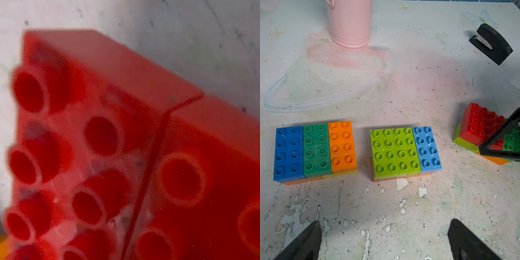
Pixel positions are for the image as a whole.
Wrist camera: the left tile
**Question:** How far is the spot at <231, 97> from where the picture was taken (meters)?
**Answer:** The camera is 0.086 meters from the spot at <231, 97>.

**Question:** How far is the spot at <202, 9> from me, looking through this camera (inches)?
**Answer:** I'd estimate 3.3 inches.

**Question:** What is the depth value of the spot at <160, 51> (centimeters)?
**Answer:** That's 9.7 centimeters.

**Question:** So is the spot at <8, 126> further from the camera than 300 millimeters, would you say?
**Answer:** no

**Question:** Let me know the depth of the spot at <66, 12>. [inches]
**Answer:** Close to 4.5 inches.

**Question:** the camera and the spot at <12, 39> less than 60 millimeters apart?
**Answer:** no

